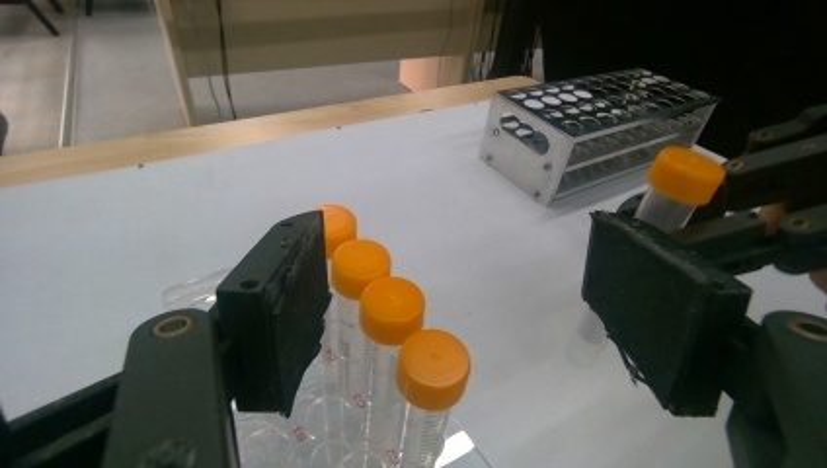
How much is the width of the orange cap at x=435, y=359? No need to be exact.
Answer: 2 cm
